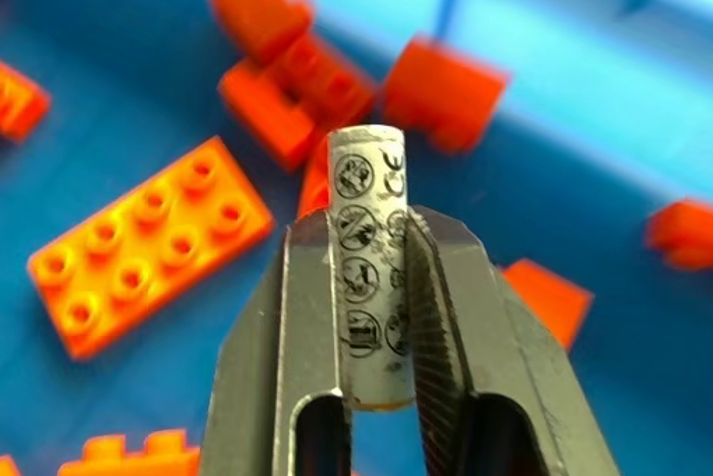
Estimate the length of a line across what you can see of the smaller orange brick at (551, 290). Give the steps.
Physical size: about 2.1 cm
Edge pixels: (523, 259), (581, 324)
Size in the image = sqrt((581 - 523)^2 + (324 - 259)^2) = 87 px
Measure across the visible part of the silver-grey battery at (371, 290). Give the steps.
Physical size: about 4.7 cm
Edge pixels: (366, 127), (375, 409)
Size in the image = sqrt((375 - 366)^2 + (409 - 127)^2) = 282 px
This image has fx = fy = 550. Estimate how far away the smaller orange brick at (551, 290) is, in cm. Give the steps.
Depth = focal length * physical size / size in the image = 550 * 2.1 / 87 = 13.3 cm
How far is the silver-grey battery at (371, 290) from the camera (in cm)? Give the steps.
Depth = focal length * physical size / size in the image = 550 * 4.7 / 282 = 9.2 cm
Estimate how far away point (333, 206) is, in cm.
9.7
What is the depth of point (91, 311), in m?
0.149
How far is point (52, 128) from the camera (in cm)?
18.5
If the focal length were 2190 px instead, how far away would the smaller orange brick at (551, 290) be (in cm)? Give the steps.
Depth = focal length * physical size / size in the image = 2190 * 2.1 / 87 = 52.9 cm
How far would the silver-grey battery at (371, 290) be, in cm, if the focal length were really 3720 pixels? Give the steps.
Depth = focal length * physical size / size in the image = 3720 * 4.7 / 282 = 62.0 cm
